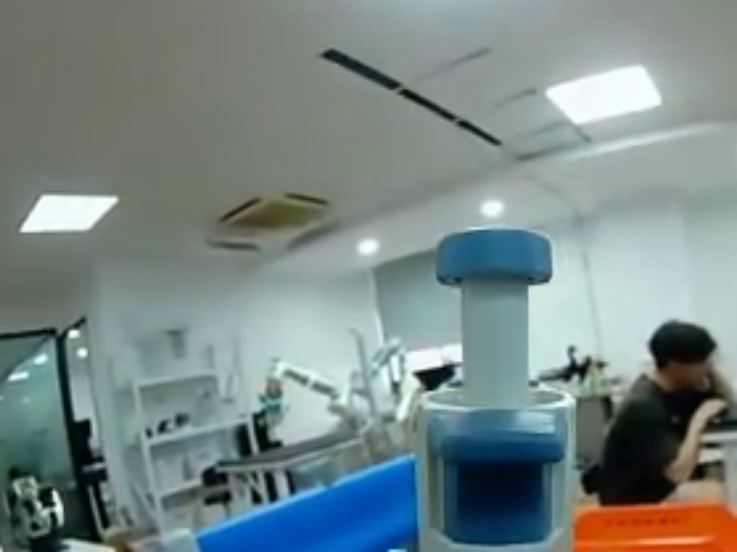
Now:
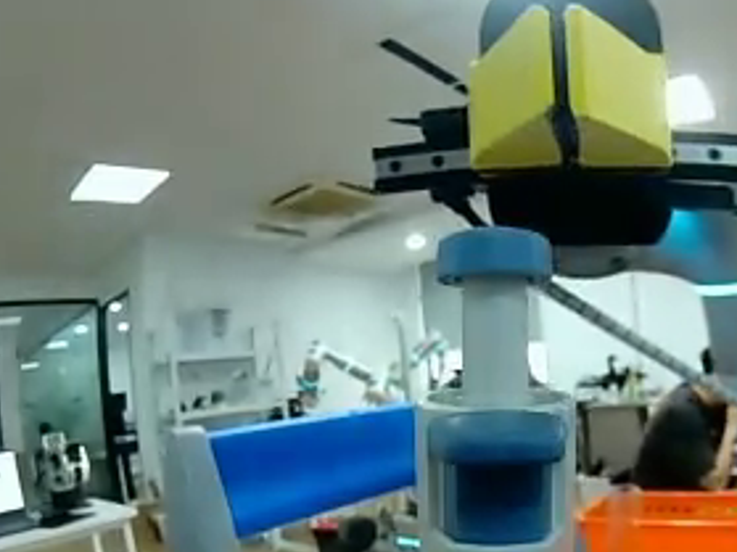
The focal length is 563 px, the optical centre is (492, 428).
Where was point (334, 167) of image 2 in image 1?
[281, 180]
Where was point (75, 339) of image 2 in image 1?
[35, 369]
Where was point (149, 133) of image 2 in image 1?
[94, 159]
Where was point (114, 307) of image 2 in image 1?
[73, 335]
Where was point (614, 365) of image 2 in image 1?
[574, 356]
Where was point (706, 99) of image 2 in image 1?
[652, 88]
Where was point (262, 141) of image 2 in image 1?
[209, 159]
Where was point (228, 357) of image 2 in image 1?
[189, 378]
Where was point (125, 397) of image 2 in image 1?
[90, 425]
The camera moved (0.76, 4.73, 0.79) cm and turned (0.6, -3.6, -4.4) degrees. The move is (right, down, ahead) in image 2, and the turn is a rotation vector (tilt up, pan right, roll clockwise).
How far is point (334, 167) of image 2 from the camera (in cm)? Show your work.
In image 1: (281, 180)
Lens distortion: too large to triangulate
Depth by eye ≈ 348.2 cm
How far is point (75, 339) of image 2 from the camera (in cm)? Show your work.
In image 1: (35, 369)
Lens distortion: too large to triangulate
Depth by eye ≈ 459.4 cm
